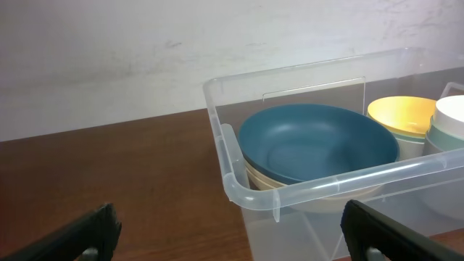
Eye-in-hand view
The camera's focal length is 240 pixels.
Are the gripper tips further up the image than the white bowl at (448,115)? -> No
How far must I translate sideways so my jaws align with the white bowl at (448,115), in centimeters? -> Right 20.9 centimeters
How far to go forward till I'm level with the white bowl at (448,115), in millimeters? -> 138 millimeters
